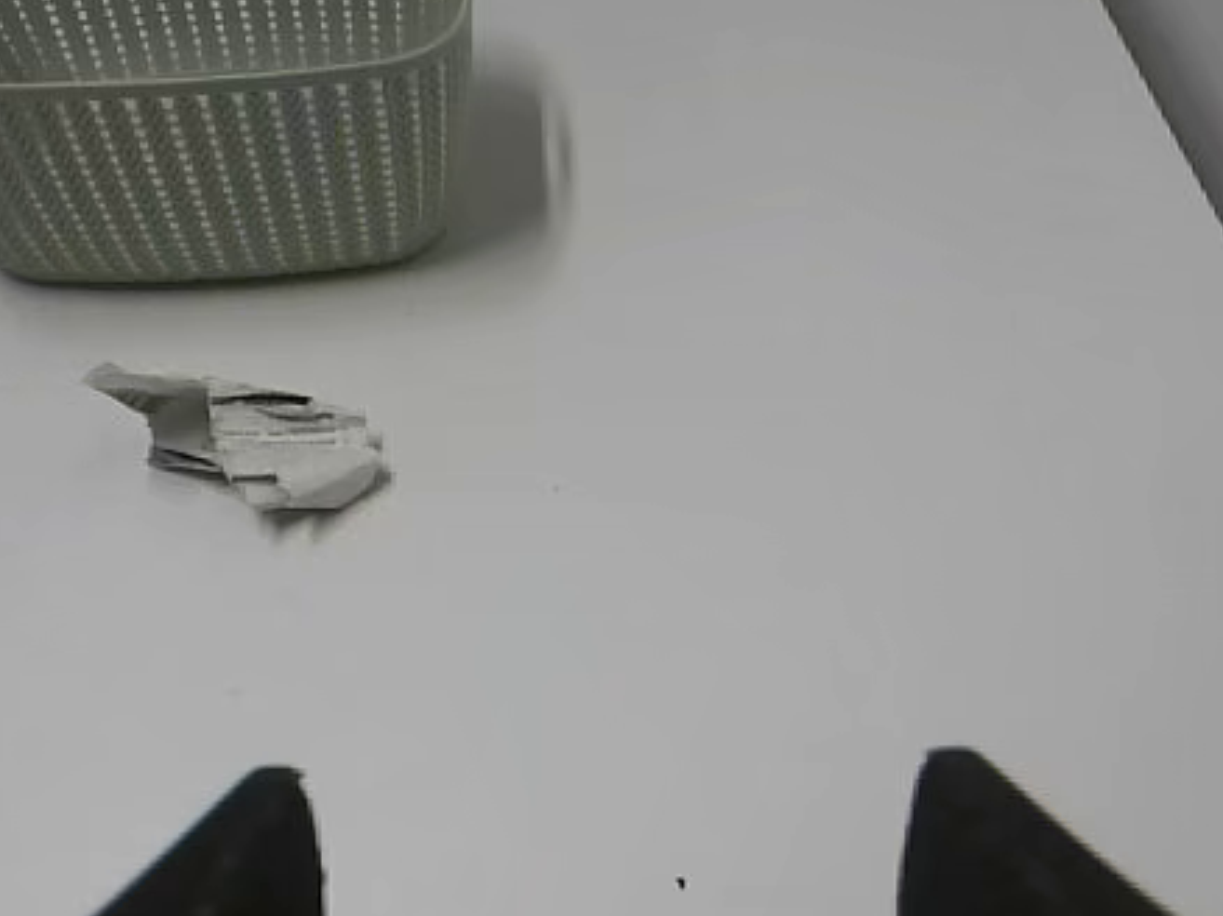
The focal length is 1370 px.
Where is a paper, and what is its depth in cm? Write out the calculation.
Pixel: (300, 453)
Endpoints: (227, 478), (244, 384)
Apparent size = √((244 − 227)² + (478 − 384)²) = 96 px
Real size ≈ 3.1 cm
Distance from the camera = focal length × real size ÷ apparent size = 1370 × 3.1 ÷ 96 = 44.2 cm
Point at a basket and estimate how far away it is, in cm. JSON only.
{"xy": [113, 118], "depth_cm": 43.9}
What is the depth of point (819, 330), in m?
0.487
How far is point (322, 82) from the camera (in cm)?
43.8
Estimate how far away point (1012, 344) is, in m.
0.481
